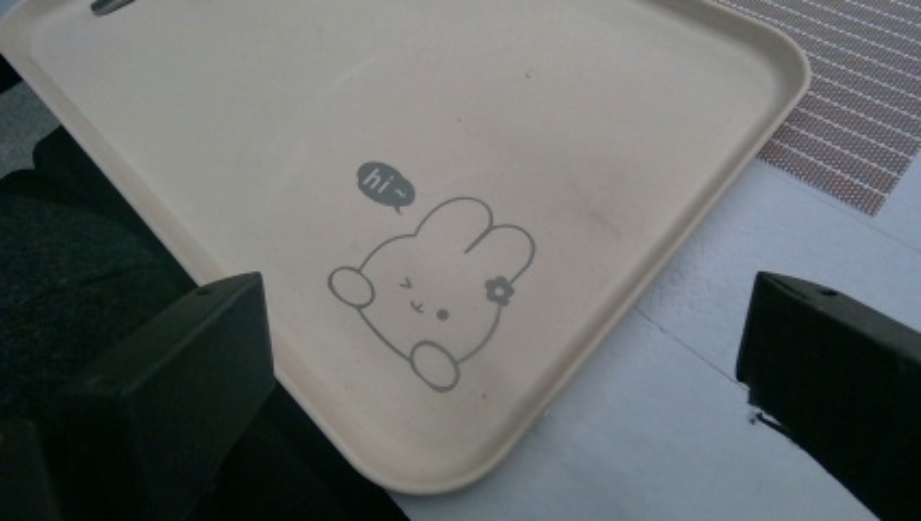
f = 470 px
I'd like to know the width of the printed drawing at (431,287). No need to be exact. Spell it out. Seven centimetres
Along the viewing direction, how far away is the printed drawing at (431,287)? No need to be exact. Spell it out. Nineteen centimetres
